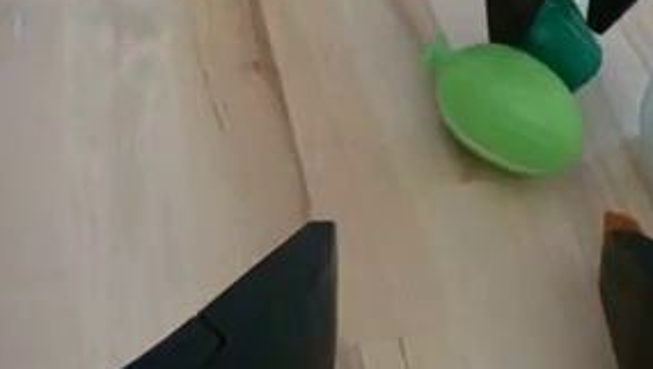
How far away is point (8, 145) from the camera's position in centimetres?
30.5

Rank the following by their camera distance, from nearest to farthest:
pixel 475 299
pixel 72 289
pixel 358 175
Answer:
1. pixel 72 289
2. pixel 475 299
3. pixel 358 175

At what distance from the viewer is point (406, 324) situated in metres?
0.288

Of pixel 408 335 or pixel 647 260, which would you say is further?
pixel 408 335

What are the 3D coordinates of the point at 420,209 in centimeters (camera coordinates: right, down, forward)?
(4.1, 1.1, 32.0)

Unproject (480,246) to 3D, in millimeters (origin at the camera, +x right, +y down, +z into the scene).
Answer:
(66, 26, 314)

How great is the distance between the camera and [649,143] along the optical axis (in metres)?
0.357

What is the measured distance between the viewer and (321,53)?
1.187 feet

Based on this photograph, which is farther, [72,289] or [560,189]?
[560,189]

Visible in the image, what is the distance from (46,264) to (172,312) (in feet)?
0.159

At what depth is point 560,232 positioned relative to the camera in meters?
0.324

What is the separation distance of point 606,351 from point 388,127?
135 mm

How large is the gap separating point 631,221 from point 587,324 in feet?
0.151

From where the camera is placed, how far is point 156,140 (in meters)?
0.318

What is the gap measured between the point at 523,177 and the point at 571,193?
0.079 feet

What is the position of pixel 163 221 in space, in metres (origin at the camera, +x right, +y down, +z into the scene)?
(-0.062, 0.014, 0.296)

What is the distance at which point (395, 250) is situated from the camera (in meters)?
0.306

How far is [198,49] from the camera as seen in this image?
35.0 centimetres

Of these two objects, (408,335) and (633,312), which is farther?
(408,335)

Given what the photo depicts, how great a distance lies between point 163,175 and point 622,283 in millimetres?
237

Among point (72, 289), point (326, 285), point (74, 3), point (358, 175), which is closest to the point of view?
point (326, 285)

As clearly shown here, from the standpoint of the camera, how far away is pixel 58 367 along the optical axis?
26.0 centimetres

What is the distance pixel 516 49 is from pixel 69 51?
0.655ft
